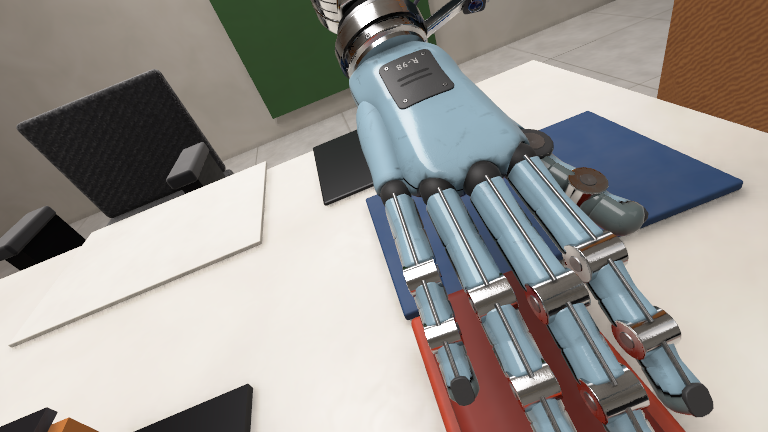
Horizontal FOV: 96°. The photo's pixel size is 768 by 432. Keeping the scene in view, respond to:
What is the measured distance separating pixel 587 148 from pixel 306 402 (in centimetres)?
45.5

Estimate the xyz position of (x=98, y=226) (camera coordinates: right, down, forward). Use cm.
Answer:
(-231.4, 8.5, 281.0)

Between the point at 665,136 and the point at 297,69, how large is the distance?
2725 mm

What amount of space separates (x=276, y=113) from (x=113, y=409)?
109.21 inches

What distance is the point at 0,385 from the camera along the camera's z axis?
479 mm

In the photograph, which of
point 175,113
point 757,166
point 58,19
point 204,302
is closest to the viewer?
point 757,166

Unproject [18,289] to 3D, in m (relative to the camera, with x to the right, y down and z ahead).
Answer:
(-0.725, 0.146, 0.688)

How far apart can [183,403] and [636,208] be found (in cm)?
43.6

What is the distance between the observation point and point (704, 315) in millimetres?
278

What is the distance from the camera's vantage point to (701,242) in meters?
0.326

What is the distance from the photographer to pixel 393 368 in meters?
0.324

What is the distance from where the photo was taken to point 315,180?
0.655 meters

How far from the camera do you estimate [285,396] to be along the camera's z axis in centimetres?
33.6

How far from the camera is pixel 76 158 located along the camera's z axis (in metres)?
1.265

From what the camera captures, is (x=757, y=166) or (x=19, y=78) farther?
(x=19, y=78)

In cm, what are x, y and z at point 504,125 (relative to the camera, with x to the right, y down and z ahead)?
(6.1, -4.6, 17.4)

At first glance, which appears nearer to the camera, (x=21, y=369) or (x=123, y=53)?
(x=21, y=369)

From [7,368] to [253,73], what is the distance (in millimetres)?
2583

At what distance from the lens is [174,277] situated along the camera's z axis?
541 mm

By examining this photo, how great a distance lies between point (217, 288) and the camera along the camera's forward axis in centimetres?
49.6

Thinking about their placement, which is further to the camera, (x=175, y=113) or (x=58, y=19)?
(x=58, y=19)

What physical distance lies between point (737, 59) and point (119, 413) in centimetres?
196.7

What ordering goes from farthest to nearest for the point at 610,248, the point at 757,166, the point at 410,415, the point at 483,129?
the point at 757,166
the point at 410,415
the point at 483,129
the point at 610,248
